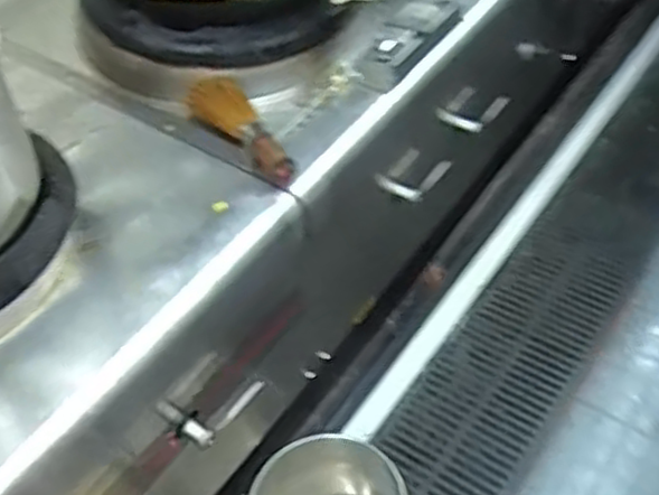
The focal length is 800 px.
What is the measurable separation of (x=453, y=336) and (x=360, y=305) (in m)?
0.496

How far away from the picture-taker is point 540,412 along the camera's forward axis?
174.7cm

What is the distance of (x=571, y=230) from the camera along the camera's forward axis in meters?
2.025

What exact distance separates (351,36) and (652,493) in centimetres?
108.3

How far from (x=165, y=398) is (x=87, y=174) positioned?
32.2 cm

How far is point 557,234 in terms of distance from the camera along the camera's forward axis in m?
2.020

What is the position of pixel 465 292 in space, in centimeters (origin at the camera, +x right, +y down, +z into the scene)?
(32.6, 10.5, 190.8)

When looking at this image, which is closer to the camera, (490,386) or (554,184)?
(490,386)

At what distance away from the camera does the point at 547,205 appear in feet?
6.816

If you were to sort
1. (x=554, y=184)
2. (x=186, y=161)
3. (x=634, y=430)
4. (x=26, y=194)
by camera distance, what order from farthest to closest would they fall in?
(x=554, y=184)
(x=634, y=430)
(x=186, y=161)
(x=26, y=194)

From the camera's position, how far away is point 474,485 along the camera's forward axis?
163.7 centimetres

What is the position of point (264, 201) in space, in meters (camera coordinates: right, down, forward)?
(-0.082, -0.060, 1.000)

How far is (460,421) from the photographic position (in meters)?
1.716

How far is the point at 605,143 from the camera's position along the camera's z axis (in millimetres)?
2215

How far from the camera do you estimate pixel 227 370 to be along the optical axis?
1.076 meters

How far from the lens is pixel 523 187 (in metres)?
2.182

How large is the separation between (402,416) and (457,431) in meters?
0.121

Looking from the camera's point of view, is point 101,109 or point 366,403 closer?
point 101,109

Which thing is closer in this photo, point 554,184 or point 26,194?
point 26,194

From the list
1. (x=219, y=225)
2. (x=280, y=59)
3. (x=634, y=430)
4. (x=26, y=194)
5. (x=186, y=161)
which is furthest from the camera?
(x=634, y=430)

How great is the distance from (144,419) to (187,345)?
0.104 meters

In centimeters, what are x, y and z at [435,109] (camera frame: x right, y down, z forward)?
(17.9, -23.5, 133.4)

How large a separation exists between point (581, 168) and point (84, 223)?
150.4 centimetres
